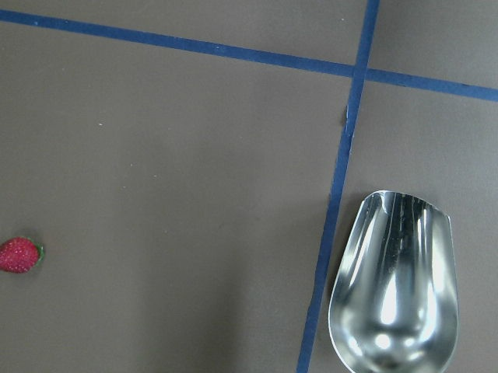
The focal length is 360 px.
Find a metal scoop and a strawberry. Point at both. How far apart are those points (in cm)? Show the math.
Metal scoop: pixel (393, 311), depth ≈ 28.9 cm
Strawberry: pixel (19, 254), depth ≈ 30.3 cm
Offset across the image ≈ 31.2 cm
Depth offset = 30.3 - 28.9 = 1.4 cm
Distance = √(offset across the image² + depth offset²) = √(31.2² + 1.4²) = 31.2 cm
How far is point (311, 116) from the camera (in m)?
0.31
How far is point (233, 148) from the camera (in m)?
0.31
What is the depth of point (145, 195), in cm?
31.7
